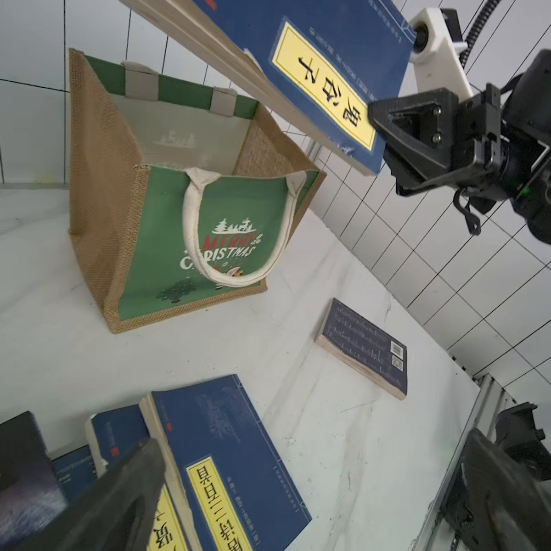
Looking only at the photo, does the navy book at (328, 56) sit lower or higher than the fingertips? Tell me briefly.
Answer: The navy book at (328, 56) is higher in the photo.
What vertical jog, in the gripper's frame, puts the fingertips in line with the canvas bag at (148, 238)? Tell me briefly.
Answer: Move the gripper 2.4 centimetres down.
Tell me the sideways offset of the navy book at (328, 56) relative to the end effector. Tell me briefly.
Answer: Close to 1.4 centimetres right.
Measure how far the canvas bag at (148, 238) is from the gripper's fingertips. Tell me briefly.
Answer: I estimate 29.2 centimetres.
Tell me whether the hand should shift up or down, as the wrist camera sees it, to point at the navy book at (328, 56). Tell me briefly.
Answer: Up, in the camera frame.
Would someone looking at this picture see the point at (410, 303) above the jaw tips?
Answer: Yes.
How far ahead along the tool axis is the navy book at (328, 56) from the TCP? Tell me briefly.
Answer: 18.5 centimetres along the approach axis.
